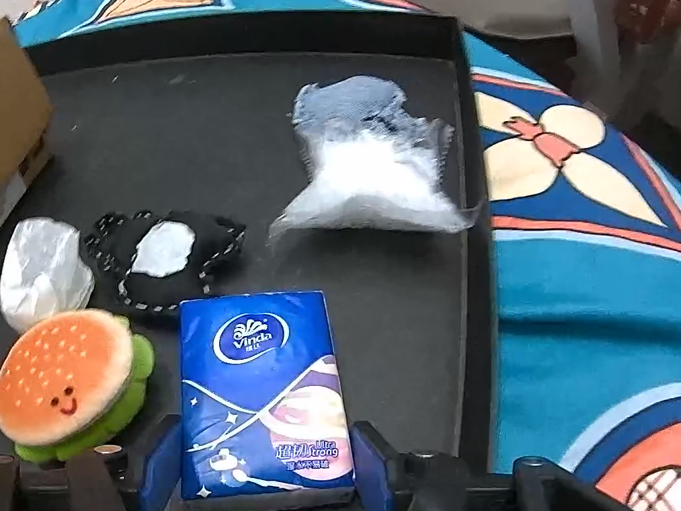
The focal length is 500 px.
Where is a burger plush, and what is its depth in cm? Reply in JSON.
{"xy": [66, 376], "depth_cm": 15.3}
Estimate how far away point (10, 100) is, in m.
0.230
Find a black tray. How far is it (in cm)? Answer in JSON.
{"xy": [187, 100], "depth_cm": 29.4}
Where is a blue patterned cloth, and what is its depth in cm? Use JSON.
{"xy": [624, 282], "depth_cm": 17.7}
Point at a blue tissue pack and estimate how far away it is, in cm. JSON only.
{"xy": [261, 376], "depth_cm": 13.5}
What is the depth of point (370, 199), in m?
0.187
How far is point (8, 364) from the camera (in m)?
0.161
